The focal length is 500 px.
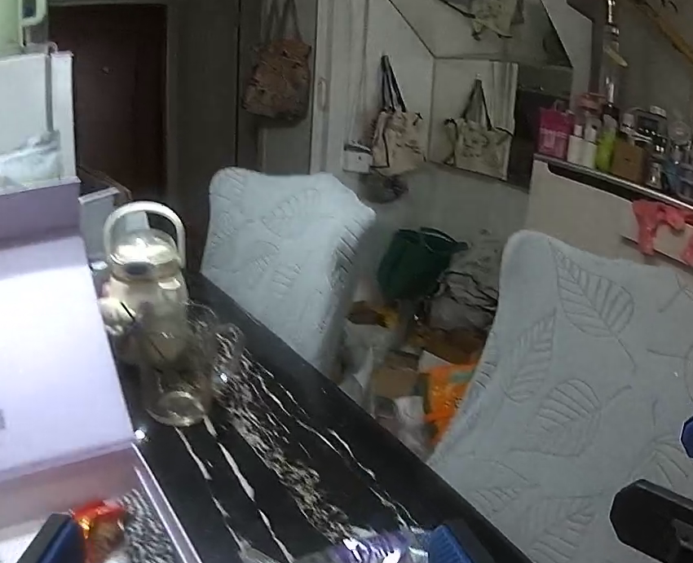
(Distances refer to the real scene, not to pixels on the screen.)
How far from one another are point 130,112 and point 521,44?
2.847 meters

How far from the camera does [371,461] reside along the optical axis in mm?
469

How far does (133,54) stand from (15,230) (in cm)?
372.1

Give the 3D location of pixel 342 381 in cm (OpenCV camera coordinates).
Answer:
(-1.2, 39.5, 195.5)

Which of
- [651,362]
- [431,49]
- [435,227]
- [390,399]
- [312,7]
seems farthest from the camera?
[435,227]

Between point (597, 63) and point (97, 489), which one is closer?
point (97, 489)

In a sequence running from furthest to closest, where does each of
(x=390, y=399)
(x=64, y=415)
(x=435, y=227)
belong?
(x=435, y=227) > (x=390, y=399) > (x=64, y=415)

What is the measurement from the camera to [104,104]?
3411 mm

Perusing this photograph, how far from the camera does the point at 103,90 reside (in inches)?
132.74

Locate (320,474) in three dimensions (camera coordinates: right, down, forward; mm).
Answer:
(-22, 178, 440)

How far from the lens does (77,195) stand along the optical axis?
1.364ft

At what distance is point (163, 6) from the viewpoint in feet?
11.098

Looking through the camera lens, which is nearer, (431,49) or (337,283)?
(337,283)

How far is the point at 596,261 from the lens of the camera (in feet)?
2.094

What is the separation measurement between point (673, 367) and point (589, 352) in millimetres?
117

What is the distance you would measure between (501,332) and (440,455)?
200 millimetres

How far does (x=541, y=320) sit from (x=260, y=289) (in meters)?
0.448

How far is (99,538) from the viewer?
0.286 m

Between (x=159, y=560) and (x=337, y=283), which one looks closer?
(x=159, y=560)

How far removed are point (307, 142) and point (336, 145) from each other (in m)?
0.199

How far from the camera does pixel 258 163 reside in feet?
9.030

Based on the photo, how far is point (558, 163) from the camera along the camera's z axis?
165.1 cm

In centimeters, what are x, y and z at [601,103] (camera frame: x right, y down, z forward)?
(102.3, -74.3, 171.6)
